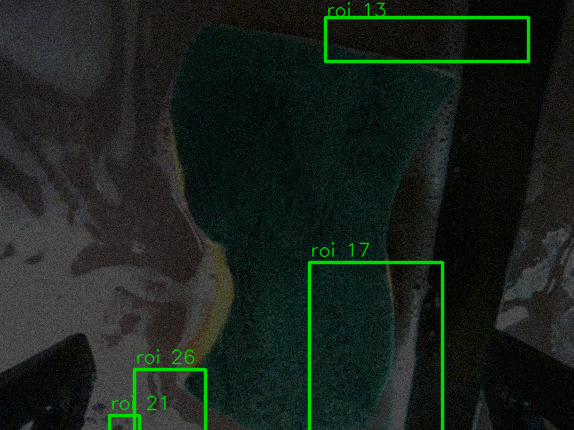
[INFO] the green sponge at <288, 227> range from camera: 10 cm.
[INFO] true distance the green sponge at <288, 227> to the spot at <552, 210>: 10 cm.
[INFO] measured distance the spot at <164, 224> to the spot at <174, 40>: 6 cm.
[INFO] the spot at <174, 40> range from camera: 11 cm.
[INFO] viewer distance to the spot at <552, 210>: 14 cm.
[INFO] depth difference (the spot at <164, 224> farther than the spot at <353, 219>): 3 cm.
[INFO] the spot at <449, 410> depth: 15 cm.
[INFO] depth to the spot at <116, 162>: 12 cm.
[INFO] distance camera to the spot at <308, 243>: 10 cm.
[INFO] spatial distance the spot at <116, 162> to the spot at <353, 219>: 8 cm.
